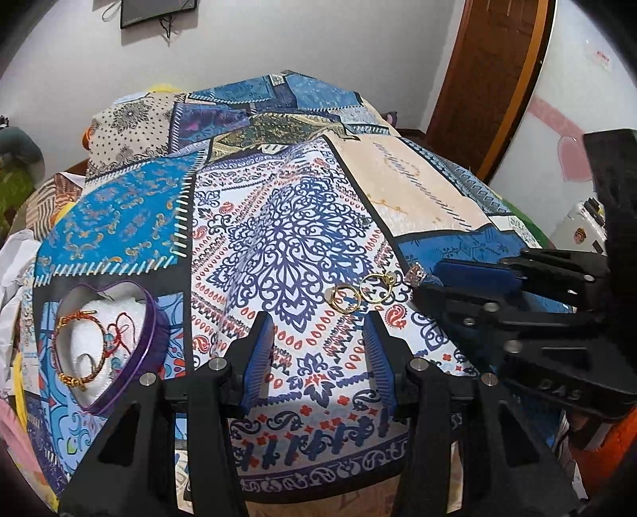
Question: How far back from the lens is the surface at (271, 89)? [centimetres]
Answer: 61.1 cm.

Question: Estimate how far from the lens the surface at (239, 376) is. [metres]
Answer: 0.073 m.

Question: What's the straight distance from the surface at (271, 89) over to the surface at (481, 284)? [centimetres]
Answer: 75.8 cm.

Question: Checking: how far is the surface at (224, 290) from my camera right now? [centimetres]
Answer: 17.0 cm.

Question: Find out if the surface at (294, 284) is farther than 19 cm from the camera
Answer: No.

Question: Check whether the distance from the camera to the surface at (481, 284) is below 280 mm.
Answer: Yes.

